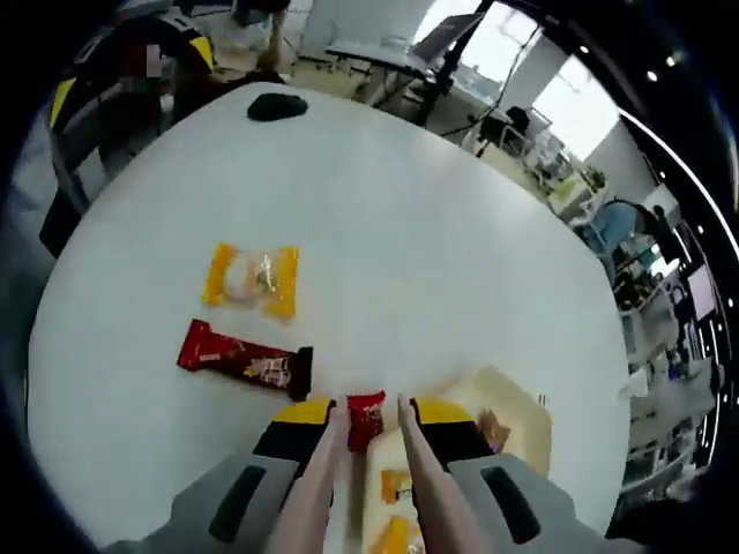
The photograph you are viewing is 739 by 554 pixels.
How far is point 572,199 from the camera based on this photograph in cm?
239.2

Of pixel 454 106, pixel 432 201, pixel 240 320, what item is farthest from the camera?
pixel 454 106

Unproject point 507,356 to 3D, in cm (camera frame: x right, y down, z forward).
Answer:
(14.4, 7.6, 22.7)

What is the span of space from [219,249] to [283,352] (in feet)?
0.315

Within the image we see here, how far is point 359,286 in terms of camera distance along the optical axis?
0.204m

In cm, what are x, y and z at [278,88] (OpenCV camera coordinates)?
(-19.7, -41.1, 35.7)

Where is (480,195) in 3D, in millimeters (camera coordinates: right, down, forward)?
(183, -152, 368)

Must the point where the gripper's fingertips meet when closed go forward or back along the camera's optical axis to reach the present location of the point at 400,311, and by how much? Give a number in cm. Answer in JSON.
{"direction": "forward", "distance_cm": 7.9}

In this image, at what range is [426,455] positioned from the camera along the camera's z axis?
6.2 centimetres

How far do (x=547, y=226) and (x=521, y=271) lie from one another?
0.851 feet

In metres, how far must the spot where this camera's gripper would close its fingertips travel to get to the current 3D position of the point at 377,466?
0.062

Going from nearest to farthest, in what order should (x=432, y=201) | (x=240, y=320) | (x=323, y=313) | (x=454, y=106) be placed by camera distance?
(x=240, y=320), (x=323, y=313), (x=432, y=201), (x=454, y=106)

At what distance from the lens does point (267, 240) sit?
0.194m

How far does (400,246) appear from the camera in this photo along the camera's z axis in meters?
0.242

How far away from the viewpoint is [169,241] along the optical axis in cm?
15.8

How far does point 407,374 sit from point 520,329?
0.166 metres

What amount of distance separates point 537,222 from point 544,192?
3.833 metres

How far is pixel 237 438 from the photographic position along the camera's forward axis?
11.9cm

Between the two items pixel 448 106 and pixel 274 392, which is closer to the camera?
pixel 274 392

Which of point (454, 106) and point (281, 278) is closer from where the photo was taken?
point (281, 278)

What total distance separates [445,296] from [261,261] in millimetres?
169

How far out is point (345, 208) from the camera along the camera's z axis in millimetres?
242

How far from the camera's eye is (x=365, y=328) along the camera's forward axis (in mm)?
189

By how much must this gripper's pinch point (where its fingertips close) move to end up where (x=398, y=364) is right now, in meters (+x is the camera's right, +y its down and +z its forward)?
(0.009, 0.007, 0.056)

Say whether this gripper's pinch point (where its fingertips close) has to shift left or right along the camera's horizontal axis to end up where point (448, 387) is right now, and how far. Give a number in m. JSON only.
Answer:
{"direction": "right", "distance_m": 0.053}

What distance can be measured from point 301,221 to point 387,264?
0.090 meters

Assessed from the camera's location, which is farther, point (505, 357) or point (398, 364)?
point (505, 357)
